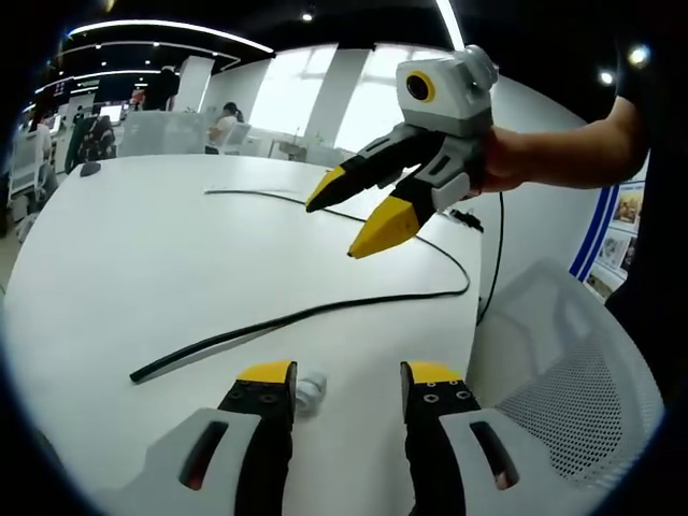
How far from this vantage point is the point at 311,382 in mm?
155

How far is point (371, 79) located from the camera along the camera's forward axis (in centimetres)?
249.7

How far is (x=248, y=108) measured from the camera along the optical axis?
12.985ft

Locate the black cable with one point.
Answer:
(302, 314)

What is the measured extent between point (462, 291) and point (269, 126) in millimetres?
4657

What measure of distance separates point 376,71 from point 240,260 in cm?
352.2

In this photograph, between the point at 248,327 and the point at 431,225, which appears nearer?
the point at 248,327

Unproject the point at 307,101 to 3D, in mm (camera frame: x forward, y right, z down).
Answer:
(3151, -690, -2721)

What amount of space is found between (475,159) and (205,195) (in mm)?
503

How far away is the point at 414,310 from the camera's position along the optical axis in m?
0.306

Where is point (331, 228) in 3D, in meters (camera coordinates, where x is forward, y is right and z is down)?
(0.475, -0.035, -0.069)

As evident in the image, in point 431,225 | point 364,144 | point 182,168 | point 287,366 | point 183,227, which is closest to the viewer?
point 287,366

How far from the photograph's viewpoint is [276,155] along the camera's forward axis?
3286 millimetres

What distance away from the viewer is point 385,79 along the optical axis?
2.389 metres

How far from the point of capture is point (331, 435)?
12.5cm

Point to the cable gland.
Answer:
(310, 390)

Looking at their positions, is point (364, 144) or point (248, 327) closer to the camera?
point (248, 327)

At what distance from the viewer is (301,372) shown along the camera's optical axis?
0.166 m

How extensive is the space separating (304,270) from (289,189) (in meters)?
0.448
